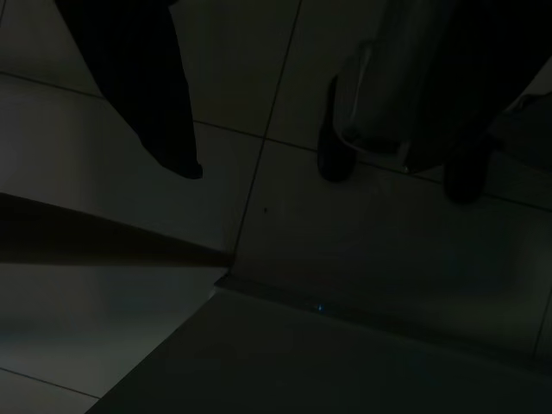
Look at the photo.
Pixel (42, 85) lies at roughly 698 mm from the camera.
A straight line from pixel (284, 141) to pixel (72, 90) would be 451 mm long.
From the lens, pixel (355, 192) is about 618 mm away.
The z-distance from the camera to pixel (296, 212) is 631 mm.
The estimated distance from pixel (355, 192) to pixel (296, 212) is 113 mm.
The range from the camera to pixel (72, 90) is 691 mm.
The estimated depth of pixel (284, 141) from the camera is 629 mm.
The distance separating pixel (42, 85) and pixel (217, 224) is roughly 469 mm.
